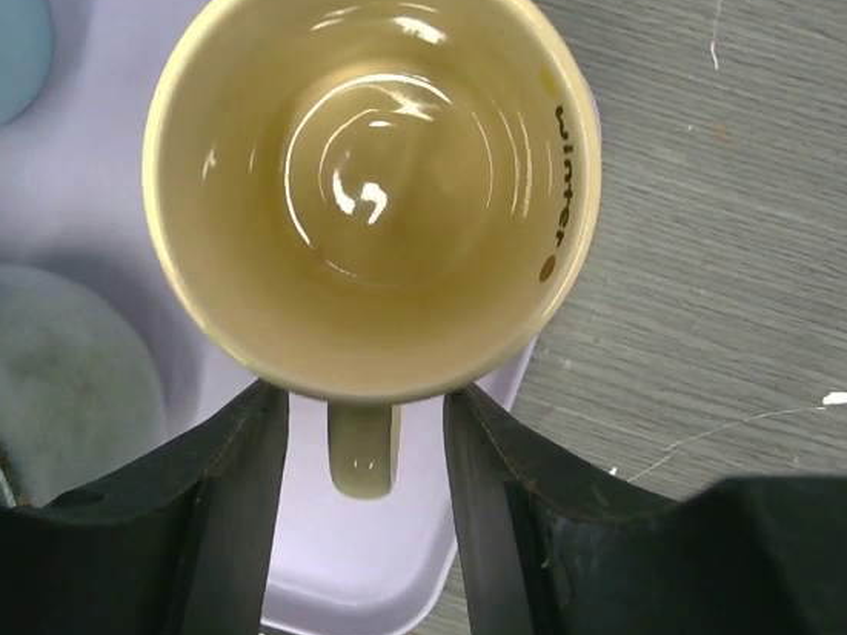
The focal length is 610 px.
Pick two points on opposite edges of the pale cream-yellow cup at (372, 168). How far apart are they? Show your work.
Physical size ≈ 7.9 cm
Edge pixels: (212, 339), (530, 1)
Apparent size = √((530 - 212)² + (339 - 1)²) = 464 px
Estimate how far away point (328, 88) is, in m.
0.141
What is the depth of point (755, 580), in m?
0.033
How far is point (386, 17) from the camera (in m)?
0.116
